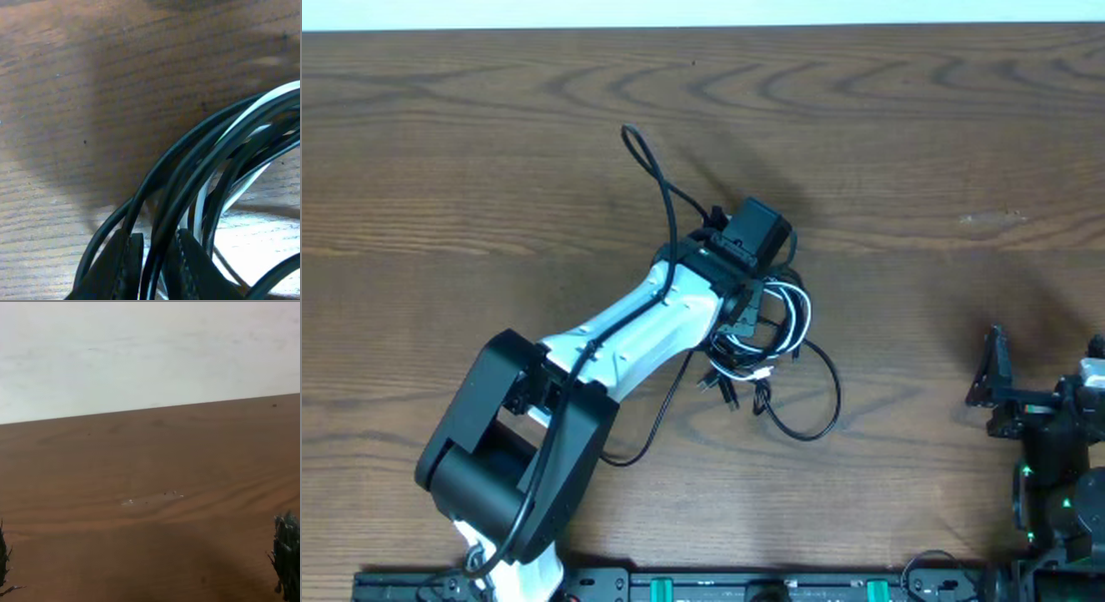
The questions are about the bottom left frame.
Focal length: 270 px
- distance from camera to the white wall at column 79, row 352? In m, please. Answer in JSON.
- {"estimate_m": 0.523}
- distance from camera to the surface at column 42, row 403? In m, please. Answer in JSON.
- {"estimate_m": 0.564}
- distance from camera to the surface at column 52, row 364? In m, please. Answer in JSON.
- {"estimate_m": 0.526}
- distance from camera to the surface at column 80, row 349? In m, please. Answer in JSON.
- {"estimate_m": 0.520}
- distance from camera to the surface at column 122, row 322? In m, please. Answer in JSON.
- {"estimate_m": 0.506}
